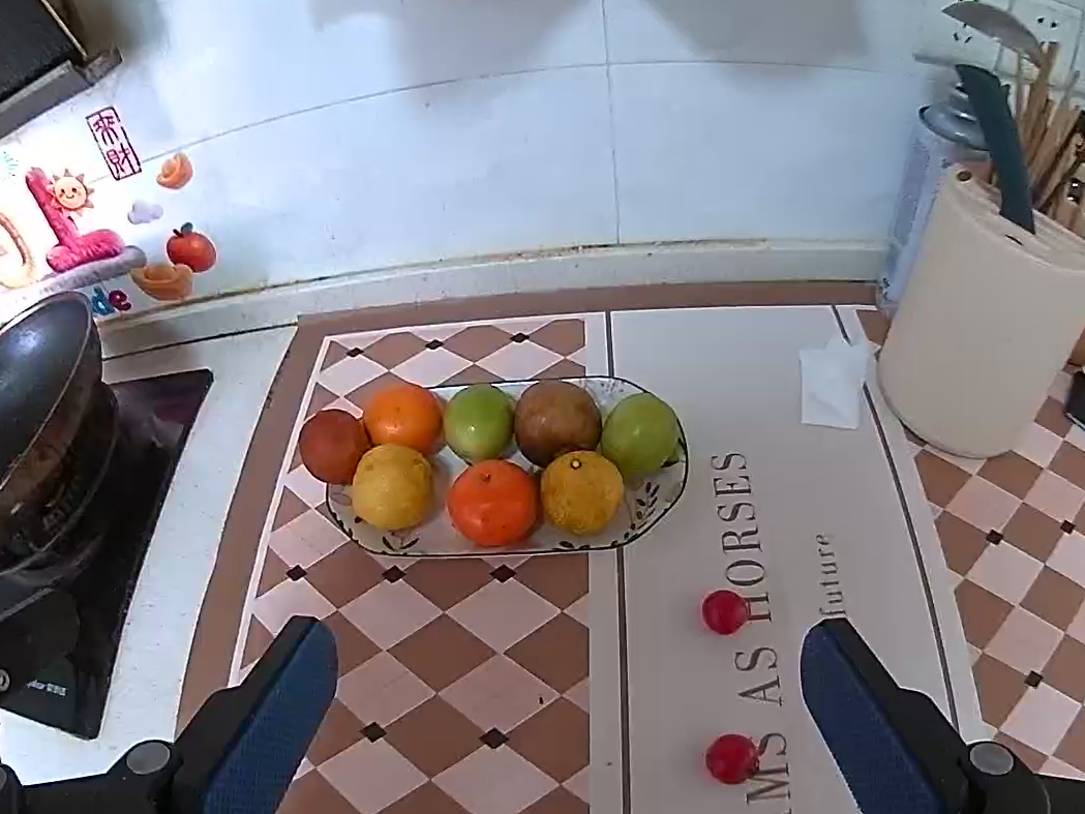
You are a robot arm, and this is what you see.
Input: If something struck the red fruit located at <734, 757> on its right as seen in the photo, would the red fruit located at <734, 757> move toward the edge or the middle of the frame?
(A) the middle (B) the edge
Output: (A) the middle
Input: Tapping the red fruit located at <734, 757> on its right edge sends it which way, away from the centre or toward the centre of the image?
(A) away from the centre (B) toward the centre
Output: (B) toward the centre
